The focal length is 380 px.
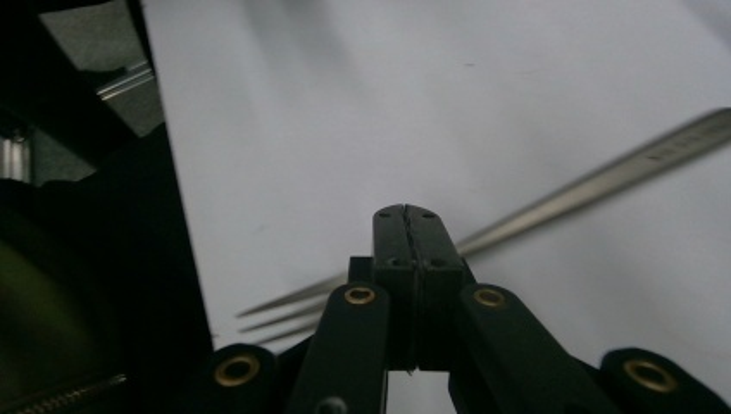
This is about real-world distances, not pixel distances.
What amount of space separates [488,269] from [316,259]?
0.065 metres

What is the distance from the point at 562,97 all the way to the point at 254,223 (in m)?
0.138

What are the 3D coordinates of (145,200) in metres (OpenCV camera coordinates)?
(-0.136, -0.004, 0.231)

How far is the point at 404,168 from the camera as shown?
0.155m

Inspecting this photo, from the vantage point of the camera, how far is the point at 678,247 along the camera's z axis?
0.127 metres

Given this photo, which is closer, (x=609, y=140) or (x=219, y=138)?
(x=609, y=140)

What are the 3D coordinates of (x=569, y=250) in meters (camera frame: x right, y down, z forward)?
(0.073, 0.016, 0.133)

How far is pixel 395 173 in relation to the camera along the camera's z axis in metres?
0.155

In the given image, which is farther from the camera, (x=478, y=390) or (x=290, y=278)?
(x=290, y=278)

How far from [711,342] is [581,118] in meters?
0.087

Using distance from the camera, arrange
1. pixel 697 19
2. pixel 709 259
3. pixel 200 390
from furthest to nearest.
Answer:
1. pixel 697 19
2. pixel 709 259
3. pixel 200 390

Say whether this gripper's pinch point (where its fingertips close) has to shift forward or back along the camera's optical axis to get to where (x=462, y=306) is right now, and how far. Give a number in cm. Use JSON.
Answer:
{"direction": "back", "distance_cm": 4.7}

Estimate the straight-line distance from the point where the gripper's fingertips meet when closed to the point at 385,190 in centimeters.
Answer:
4.3

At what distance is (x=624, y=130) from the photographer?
14.3 centimetres

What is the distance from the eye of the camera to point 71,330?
0.175 m

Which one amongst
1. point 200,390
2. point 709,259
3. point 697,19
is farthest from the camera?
point 697,19

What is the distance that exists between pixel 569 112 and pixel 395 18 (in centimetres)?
9.3

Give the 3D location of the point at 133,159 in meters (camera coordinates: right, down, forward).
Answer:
(-0.158, -0.032, 0.255)

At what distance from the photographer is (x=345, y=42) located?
18.3 cm

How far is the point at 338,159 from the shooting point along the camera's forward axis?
16.2 centimetres

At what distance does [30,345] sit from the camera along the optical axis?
0.164m

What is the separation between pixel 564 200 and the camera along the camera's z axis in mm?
137

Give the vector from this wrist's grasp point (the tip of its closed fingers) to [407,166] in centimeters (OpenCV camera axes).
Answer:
(0.9, -2.3, 4.3)

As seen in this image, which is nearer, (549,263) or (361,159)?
(549,263)

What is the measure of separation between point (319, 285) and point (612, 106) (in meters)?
0.135

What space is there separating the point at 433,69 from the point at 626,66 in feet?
0.256

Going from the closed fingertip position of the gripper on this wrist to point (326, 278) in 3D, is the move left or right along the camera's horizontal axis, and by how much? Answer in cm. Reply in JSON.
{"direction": "left", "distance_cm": 2.4}
